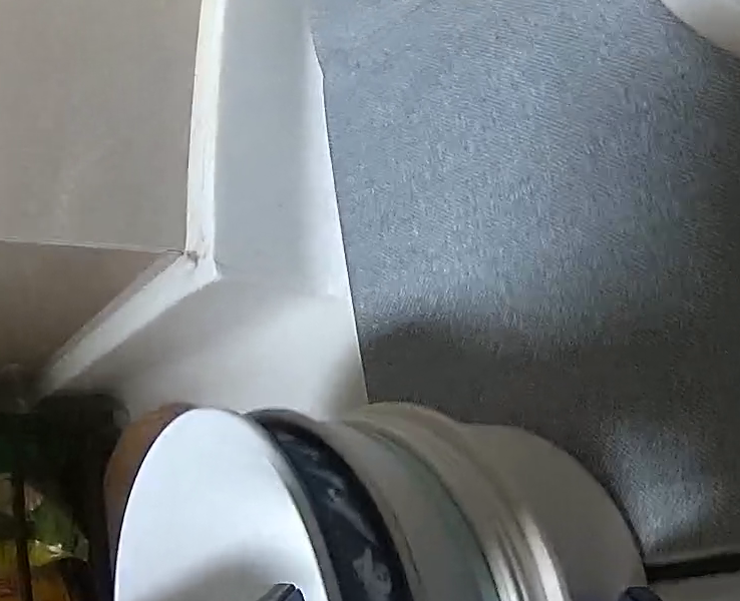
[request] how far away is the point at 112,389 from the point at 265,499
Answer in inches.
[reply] Approximately 13.2 in.
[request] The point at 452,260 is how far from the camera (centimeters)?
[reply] Approximately 23.8 cm.
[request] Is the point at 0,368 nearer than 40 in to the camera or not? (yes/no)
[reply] Yes.
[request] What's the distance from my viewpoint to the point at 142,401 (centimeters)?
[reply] Approximately 46.4 cm.
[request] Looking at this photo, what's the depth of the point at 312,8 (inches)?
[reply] Approximately 12.4 in.
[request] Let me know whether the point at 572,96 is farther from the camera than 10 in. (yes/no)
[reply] No.
